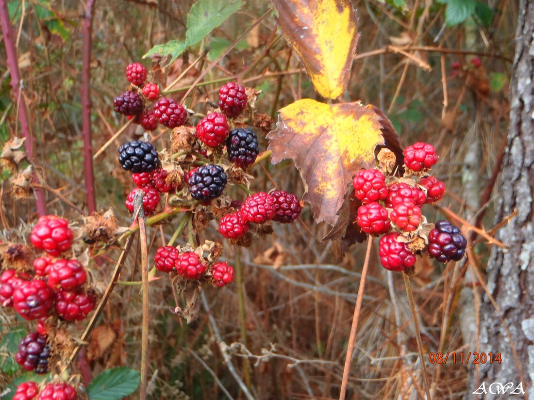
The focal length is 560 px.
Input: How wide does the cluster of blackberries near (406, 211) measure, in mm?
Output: 43 mm, roughly.
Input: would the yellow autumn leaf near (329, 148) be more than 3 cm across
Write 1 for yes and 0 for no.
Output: 1
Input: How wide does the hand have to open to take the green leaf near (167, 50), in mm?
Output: Roughly 11 mm.
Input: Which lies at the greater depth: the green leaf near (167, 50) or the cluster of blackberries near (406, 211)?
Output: The more distant is the green leaf.
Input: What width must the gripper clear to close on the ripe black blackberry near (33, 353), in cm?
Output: Close to 1.5 cm.
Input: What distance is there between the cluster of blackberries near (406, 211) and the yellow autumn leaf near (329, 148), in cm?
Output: 4.9 cm
